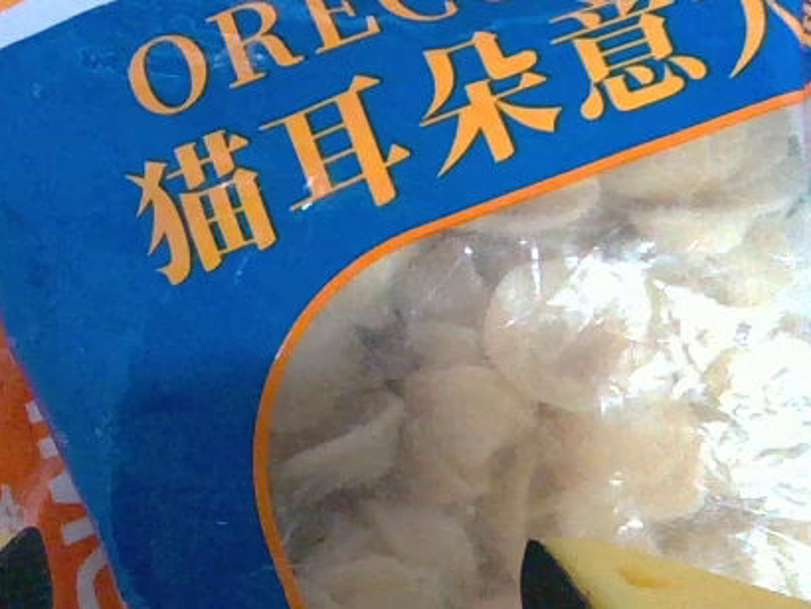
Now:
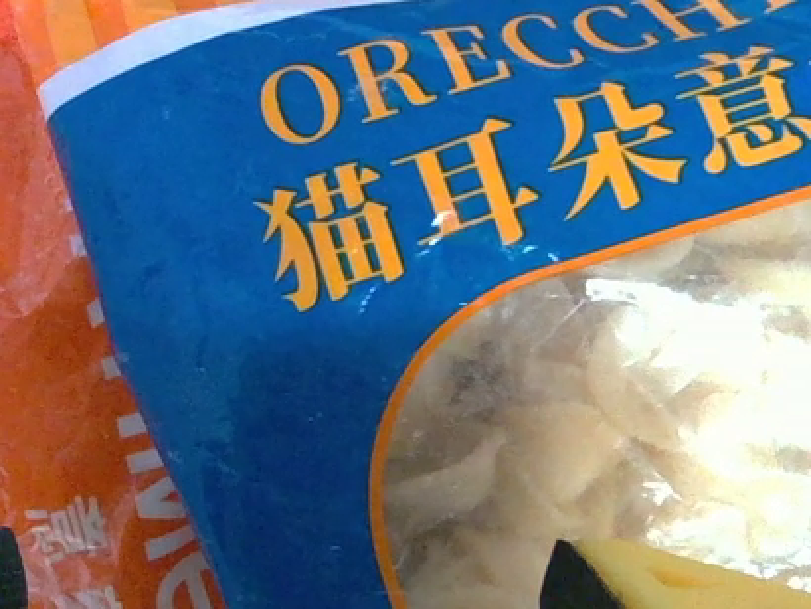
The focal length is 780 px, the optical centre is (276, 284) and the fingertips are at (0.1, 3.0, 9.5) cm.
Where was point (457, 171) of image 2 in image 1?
[327, 132]
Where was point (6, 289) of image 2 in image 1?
out of view
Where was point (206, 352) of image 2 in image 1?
[87, 332]
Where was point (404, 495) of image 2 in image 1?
[292, 468]
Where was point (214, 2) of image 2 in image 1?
out of view
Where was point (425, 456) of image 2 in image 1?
[313, 426]
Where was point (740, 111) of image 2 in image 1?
[618, 53]
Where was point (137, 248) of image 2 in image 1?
[17, 229]
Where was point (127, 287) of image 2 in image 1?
[11, 269]
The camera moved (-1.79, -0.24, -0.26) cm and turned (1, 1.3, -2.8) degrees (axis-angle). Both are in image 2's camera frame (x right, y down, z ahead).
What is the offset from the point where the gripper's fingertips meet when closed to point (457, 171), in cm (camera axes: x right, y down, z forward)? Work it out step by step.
In image 1: (327, 132)
Lens distortion: small
Without the rotation = (327, 132) rotated by (-1, -1.3, 2.8) degrees = (316, 148)
Disparity in x = 316 - 457 = -141 px
Pixels from centre = 316 - 276 = 40 px
Depth = (focal length · move right - pixels from centre · move ahead) / disparity = (780 · (-1.79) - 40 · (-0.26)) / (-141) = (-1396.2 - (-10.4)) / (-141) = -1385.8 / (-141) = 9.8 cm
Right of the camera = (x - centre x) · depth / focal length = (457 - 276) · 9.8 / 780 = 2.3 cm
Down from the camera = (y - centre y) · depth / focal length = (171 - 284) · 9.8 / 780 = -1.4 cm
Offset = (right, down, depth) - fingertips = (2.3, -1.4, 9.8) - (0.1, 3.0, 9.5) = (2.2, -4.4, 0.3) cm
Between the fingers? no
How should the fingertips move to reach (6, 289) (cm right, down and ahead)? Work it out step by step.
In image 1: out of view, so can't triangulate
Depth by eye ≈ 12.6 cm
Right of the camera = (x - centre x) · depth / focal length = (6 - 276) · 12.6 / 780 = -4.4 cm
Down from the camera = (y - centre y) · depth / focal length = (289 - 284) · 12.6 / 780 = 0.1 cm
Offset = (right, down, depth) - fingertips = (-4.4, 0.1, 12.6) - (0.1, 3.0, 9.5) = (-4.5, -2.9, 3.1) cm
Between the fingers? no
